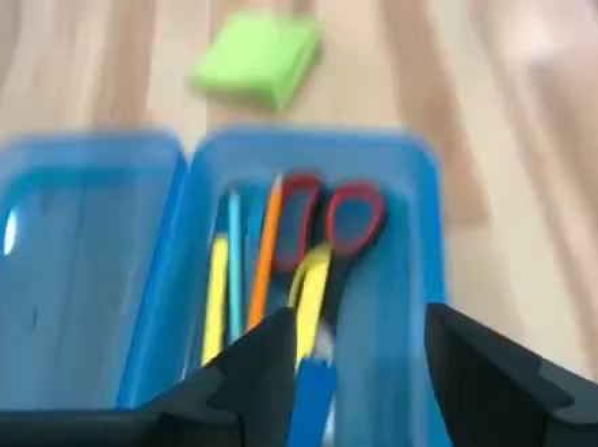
> In the camera's view, shifting the gripper which way, right or left, would narrow the sideways gap to the yellow pen at [213, 327]?
Left.
> If the blue eraser at [316, 373] slid steadily leftward across the picture while the yellow pen at [213, 327] stayed put, would their side-to-side gap shrink at first?
Yes.
